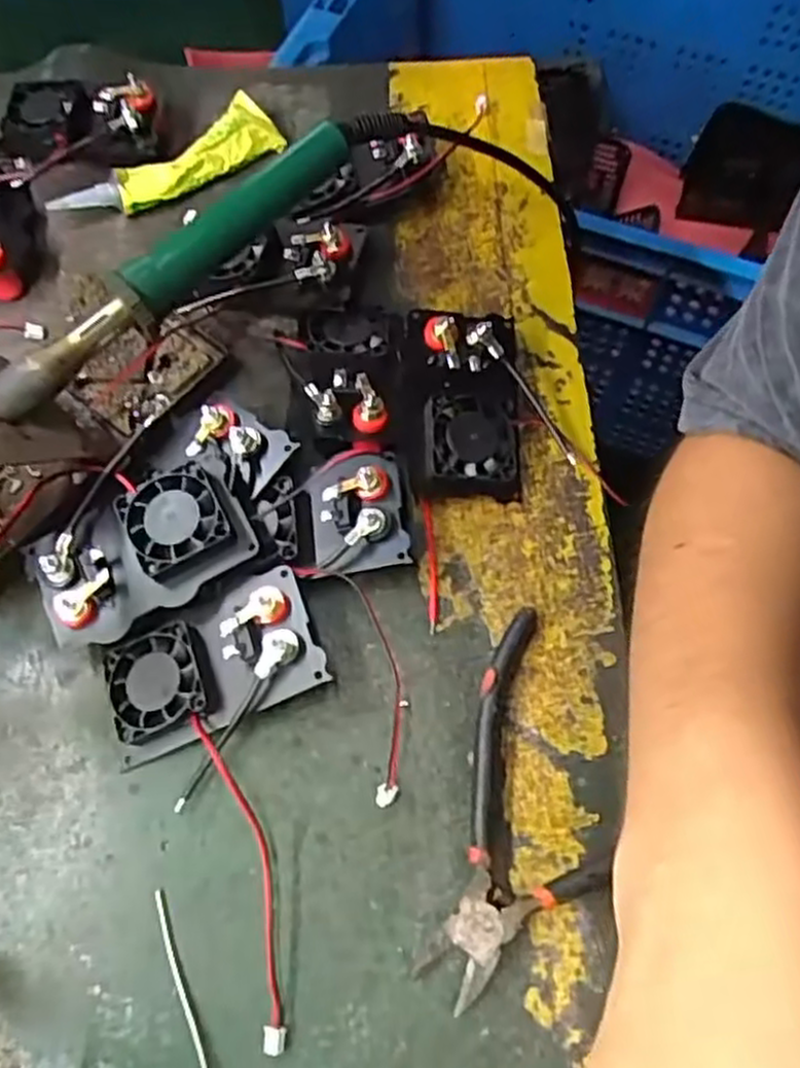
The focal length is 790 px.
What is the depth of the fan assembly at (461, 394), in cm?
37.3
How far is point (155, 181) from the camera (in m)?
0.428
